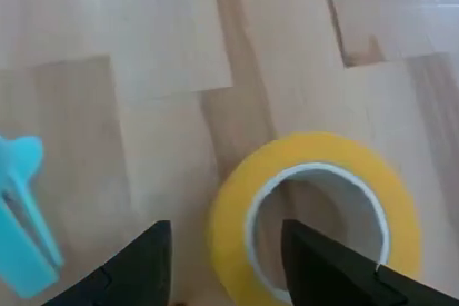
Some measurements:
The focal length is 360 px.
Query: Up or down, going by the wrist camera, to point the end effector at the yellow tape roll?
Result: up
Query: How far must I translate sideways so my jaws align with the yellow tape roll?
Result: right by 25 mm
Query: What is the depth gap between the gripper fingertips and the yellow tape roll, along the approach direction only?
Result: 16 mm
